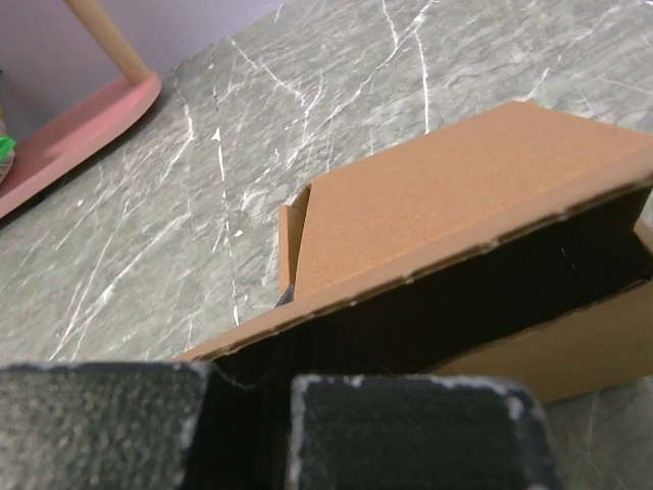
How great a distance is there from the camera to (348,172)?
0.614 ft

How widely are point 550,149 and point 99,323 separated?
0.31m

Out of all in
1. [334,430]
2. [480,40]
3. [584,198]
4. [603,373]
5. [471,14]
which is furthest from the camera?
[471,14]

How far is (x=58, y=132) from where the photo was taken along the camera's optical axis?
0.54 m

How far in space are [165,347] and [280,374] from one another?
0.21 m

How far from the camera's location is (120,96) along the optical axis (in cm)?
52.7

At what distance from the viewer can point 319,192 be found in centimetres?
18.2

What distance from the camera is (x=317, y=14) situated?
19.97 inches

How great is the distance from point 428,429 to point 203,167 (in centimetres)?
37.9

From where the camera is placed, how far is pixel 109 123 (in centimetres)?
48.1

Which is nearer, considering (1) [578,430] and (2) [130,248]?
(1) [578,430]

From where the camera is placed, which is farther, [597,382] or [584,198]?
[597,382]

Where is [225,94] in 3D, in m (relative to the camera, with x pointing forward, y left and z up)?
(0.464, 0.116, 0.179)

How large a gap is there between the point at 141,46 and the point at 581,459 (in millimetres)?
702

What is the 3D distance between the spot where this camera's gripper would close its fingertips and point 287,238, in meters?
0.03

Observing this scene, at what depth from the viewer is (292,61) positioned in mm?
446

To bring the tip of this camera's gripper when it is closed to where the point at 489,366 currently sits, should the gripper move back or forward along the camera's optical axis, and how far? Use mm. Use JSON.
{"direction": "back", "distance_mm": 23}

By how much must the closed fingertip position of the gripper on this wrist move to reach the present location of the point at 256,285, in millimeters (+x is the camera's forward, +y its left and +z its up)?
(106, 38, -6)

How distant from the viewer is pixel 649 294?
107 mm

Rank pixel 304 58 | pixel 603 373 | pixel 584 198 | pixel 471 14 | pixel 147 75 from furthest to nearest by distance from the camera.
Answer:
pixel 147 75 → pixel 304 58 → pixel 471 14 → pixel 603 373 → pixel 584 198

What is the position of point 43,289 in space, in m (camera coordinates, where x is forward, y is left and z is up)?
(0.359, 0.256, -0.038)

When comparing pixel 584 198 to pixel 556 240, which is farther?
pixel 556 240

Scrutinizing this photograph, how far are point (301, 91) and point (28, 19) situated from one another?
0.42 meters

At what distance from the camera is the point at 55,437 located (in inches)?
1.18

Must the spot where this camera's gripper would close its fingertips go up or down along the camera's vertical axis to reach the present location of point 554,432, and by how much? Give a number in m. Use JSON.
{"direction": "down", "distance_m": 0.052}

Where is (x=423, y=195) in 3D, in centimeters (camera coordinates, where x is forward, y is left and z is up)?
(13.1, -3.2, 1.7)

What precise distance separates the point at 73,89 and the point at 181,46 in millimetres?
171
